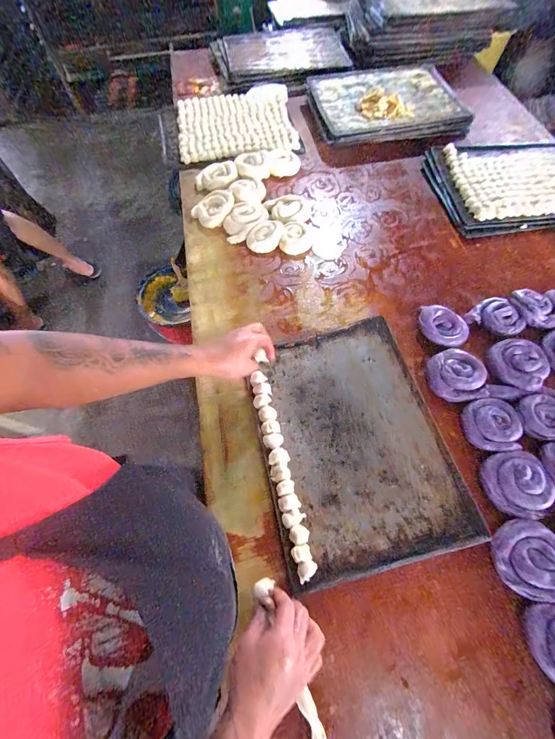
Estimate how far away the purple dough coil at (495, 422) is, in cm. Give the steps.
Edge pixels: (462, 425), (522, 425)
Physical size ≈ 11.6 cm
Apparent size = 522 − 462 = 60 px
Focal length ≈ 310 px
Distance from the camera = focal length × physical size ÷ apparent size = 310 × 11.6 ÷ 60 = 59.9 cm
